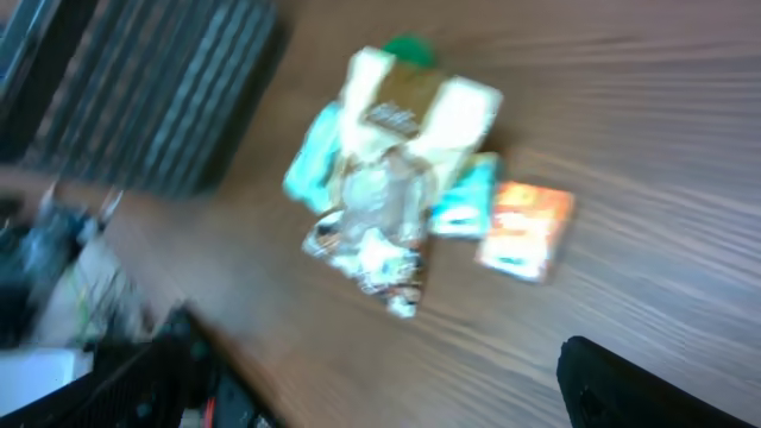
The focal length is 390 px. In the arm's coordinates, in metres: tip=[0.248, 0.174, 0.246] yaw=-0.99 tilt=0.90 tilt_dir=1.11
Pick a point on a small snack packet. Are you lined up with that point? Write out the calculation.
Small snack packet: at (532, 207)
Spot straight below the gripper: (552, 344)
Gap right in the image ~ 0.000 m
Gap up in the image ~ 0.108 m
Image right, in the arm's axes = (cos(yaw), sin(yaw)) = (cos(-0.99), sin(-0.99)) = (0.549, -0.836)
Image up, in the arm's axes = (-sin(yaw), cos(yaw)) = (0.836, 0.549)
Move = gap right * image right + gap up * image up = 0.000 * (0.549, -0.836) + 0.108 * (0.836, 0.549) = (0.090, 0.059) m
Goal = tip + move = (0.248, 0.174) + (0.090, 0.059) = (0.338, 0.233) m
Distance to move = sqrt(0.090**2 + 0.059**2) = 0.108 m
Lined up (within 0.02 m)? 0.108 >= 0.02, so no
